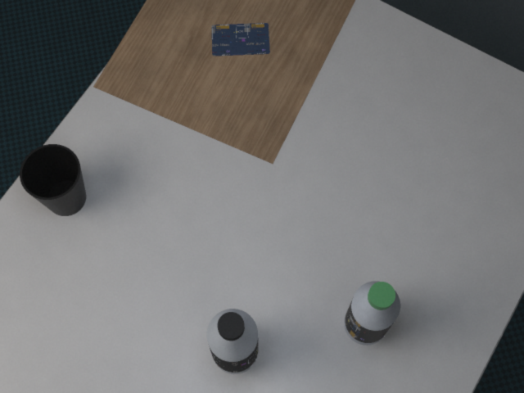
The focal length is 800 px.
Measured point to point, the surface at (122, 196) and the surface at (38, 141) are 914 mm apart.
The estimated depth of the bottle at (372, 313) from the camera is 918 mm.
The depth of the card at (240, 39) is 1196 mm.
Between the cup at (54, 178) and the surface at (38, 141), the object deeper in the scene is the surface at (38, 141).
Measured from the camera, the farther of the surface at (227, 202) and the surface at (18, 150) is the surface at (18, 150).
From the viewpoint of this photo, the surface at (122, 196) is 1106 mm away.
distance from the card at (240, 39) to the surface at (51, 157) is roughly 337 mm
